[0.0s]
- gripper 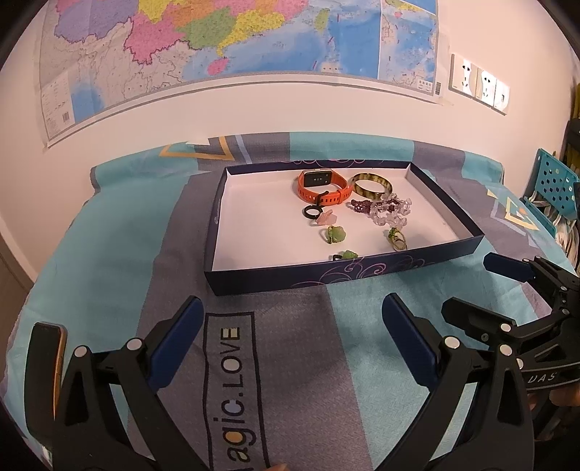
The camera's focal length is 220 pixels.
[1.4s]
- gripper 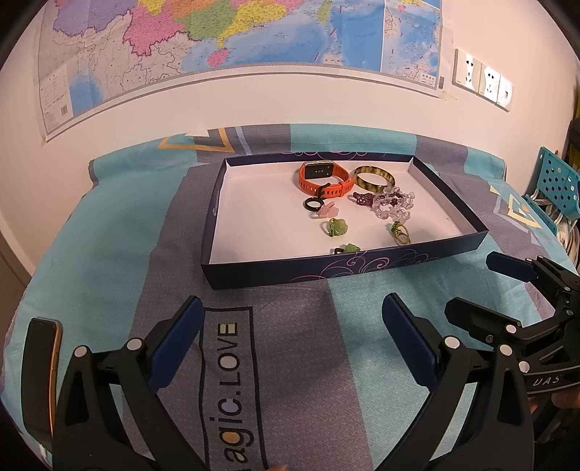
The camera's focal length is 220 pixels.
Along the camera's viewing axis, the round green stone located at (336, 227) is 21 centimeters out.
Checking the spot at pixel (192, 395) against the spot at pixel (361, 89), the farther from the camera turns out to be the spot at pixel (361, 89).
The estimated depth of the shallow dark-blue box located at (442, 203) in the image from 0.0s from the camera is 26 centimeters.
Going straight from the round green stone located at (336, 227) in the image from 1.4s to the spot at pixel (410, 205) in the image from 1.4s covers 11 centimeters.
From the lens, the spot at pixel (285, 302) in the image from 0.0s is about 17 centimeters away.
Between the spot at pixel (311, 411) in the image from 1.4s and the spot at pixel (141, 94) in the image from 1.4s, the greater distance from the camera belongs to the spot at pixel (141, 94) in the image from 1.4s.
